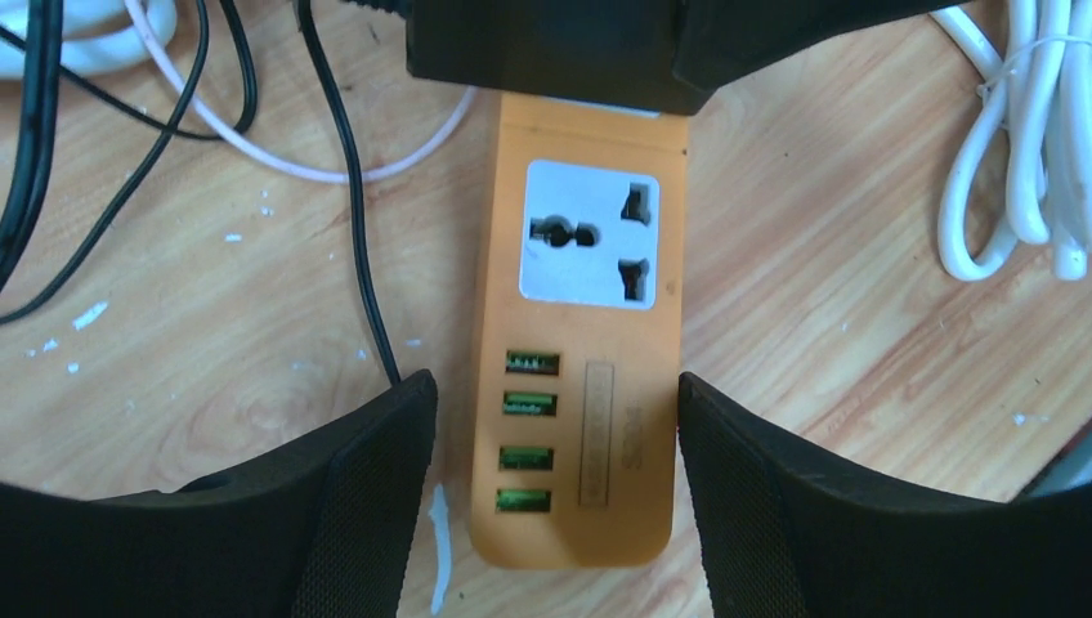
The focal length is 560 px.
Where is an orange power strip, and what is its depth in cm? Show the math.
Position in the image: (587, 348)
Opposite edges: (568, 568), (585, 104)
Size in the image = sqrt((585 - 568)^2 + (568 - 104)^2) = 464 px
Actual size ≈ 11.0 cm
Distance from the camera = focal length * actual size / size in the image = 560 * 11.0 / 464 = 13.3 cm
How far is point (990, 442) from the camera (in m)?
0.191
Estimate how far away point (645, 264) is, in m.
0.137
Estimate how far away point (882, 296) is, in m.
0.188
